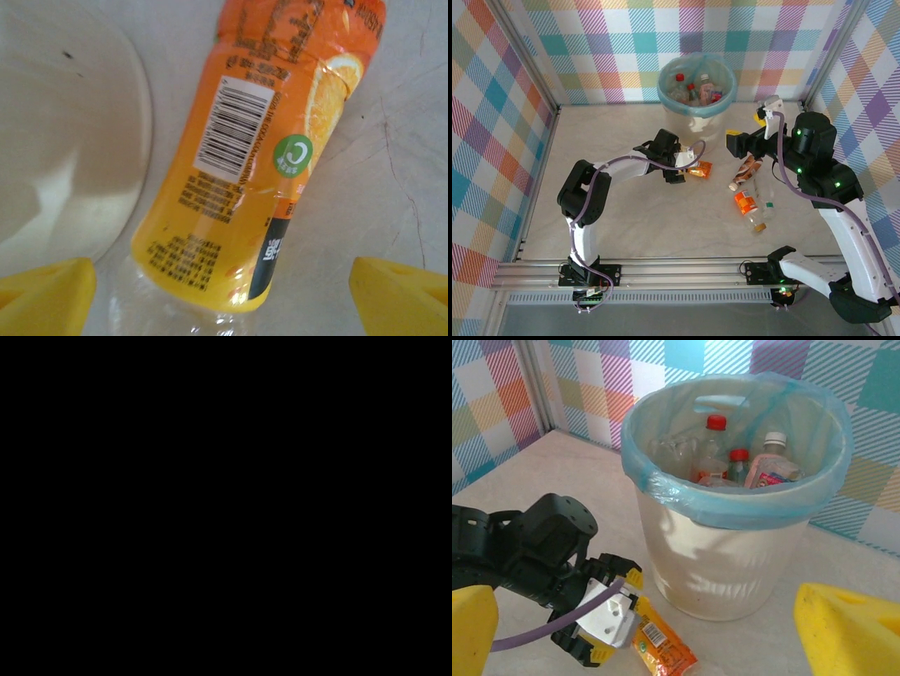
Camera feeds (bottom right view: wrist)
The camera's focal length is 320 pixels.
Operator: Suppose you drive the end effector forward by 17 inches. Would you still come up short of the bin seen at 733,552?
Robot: no
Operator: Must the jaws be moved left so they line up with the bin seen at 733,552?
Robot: no
